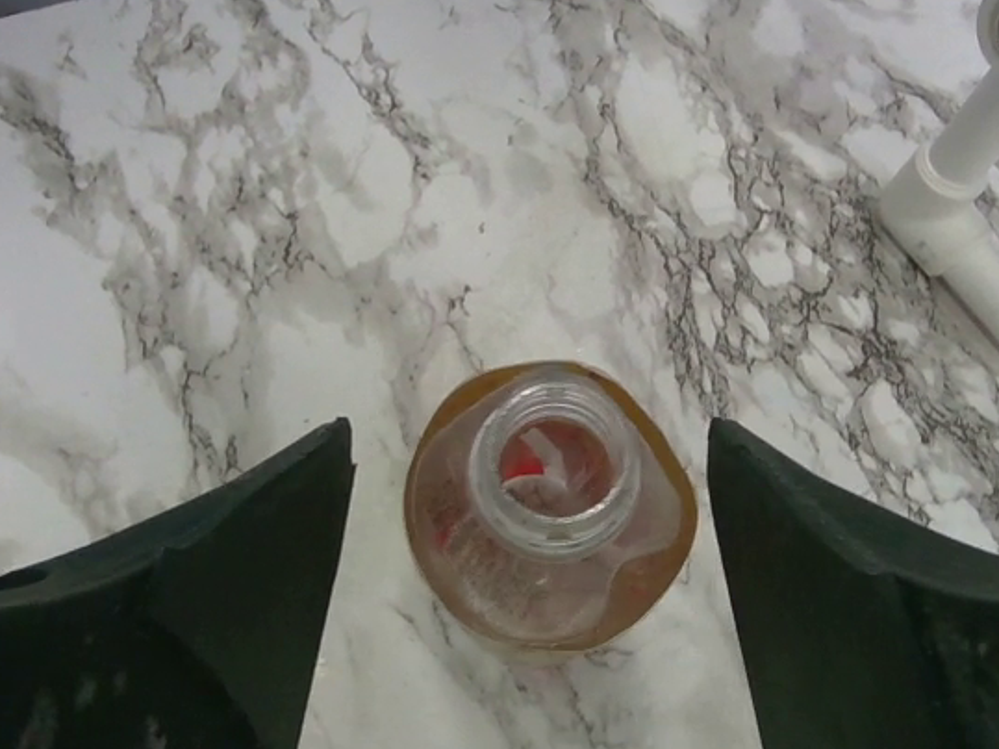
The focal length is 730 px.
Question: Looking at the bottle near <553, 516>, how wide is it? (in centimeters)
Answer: 5.8

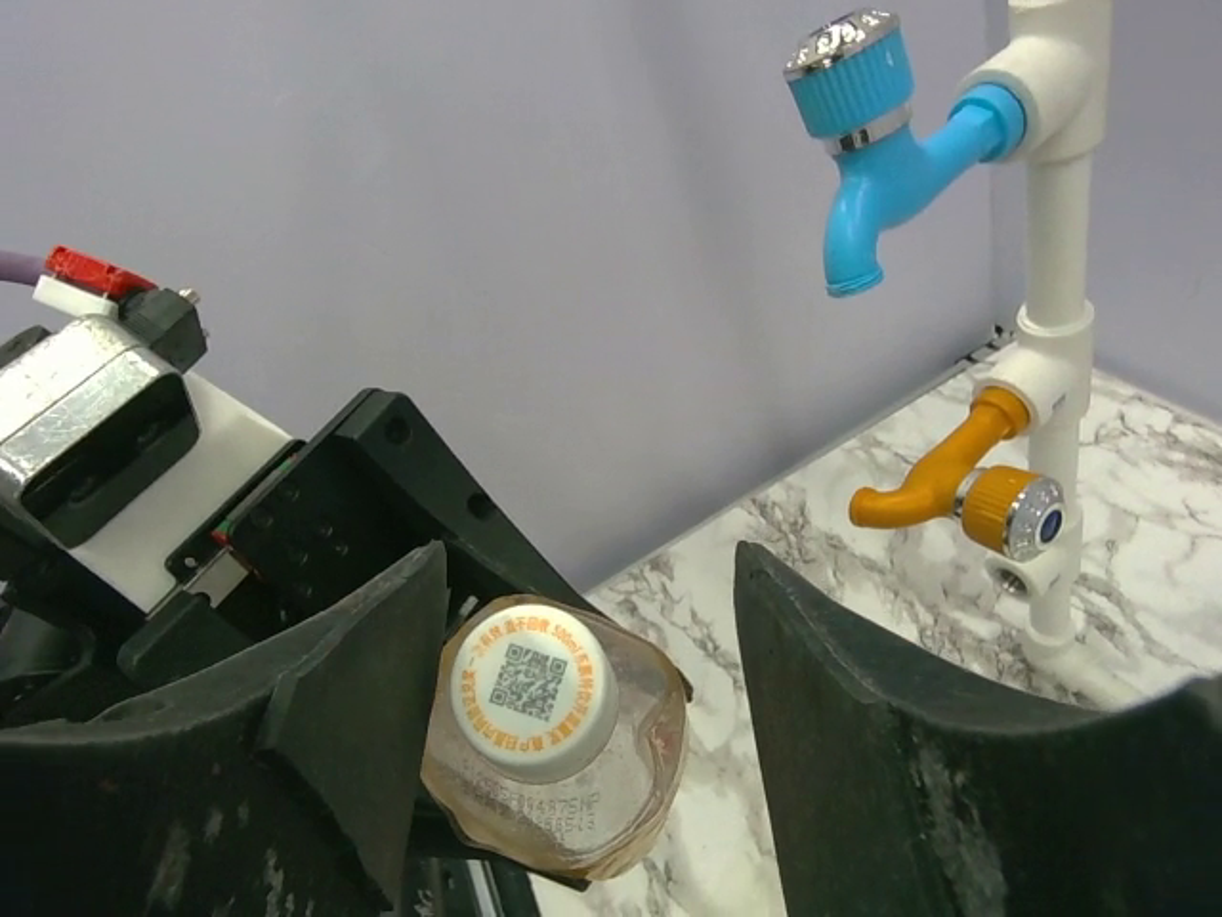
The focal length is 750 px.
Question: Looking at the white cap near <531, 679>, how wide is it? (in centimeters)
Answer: 3.1

